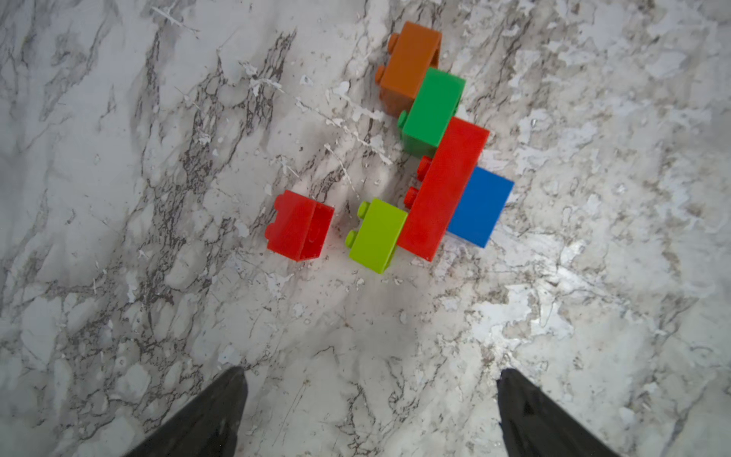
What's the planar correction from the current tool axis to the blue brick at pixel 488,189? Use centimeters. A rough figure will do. The in-plane displacement from the gripper axis to the blue brick at pixel 488,189 amounts to 6 centimeters to the right and 5 centimeters up.
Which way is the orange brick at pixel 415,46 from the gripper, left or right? right
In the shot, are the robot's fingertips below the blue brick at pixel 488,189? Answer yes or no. Yes.
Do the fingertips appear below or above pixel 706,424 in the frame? In the frame, the fingertips are above pixel 706,424.
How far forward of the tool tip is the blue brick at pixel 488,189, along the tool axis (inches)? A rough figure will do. It's 2 inches.
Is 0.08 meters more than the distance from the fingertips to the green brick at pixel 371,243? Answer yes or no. Yes
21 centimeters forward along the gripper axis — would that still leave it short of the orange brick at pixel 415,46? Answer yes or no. No
